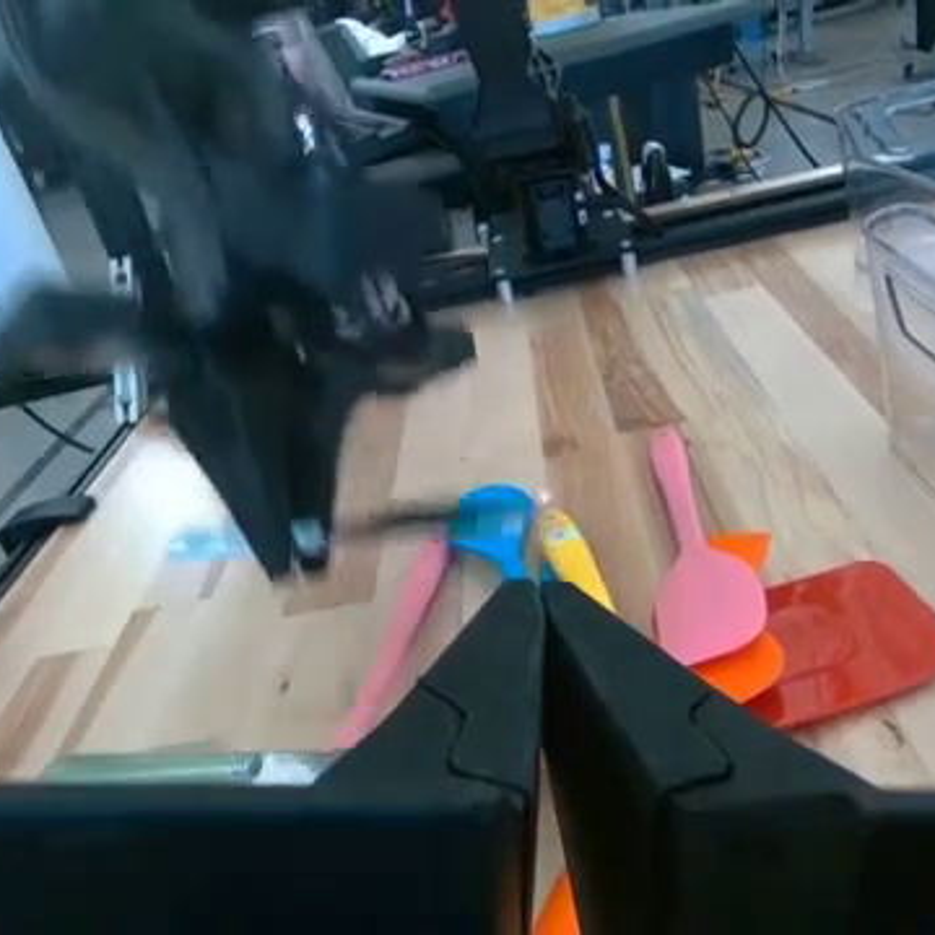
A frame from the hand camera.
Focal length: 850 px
If the picture were rotated 90 degrees clockwise, would the pink plastic spatula at (710, 596) appear below or above the handle at (422, 583)?
below
Sweeping the gripper from the image's left edge toward its right edge, which object does it meet first, the pink plastic spatula at (710, 596) or the handle at (422, 583)?
the handle
